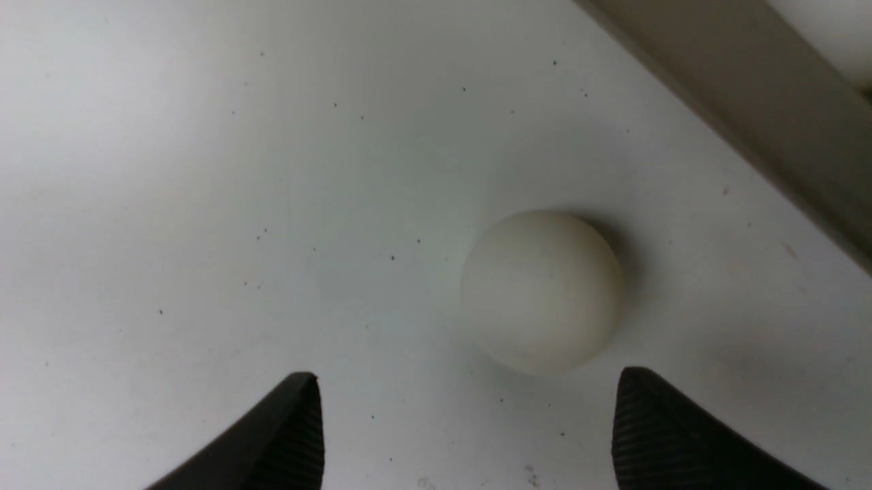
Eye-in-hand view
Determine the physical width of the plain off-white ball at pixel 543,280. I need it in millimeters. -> About 38 millimeters, judging by the image.
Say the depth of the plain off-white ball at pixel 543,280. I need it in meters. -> Its depth is about 0.137 meters.
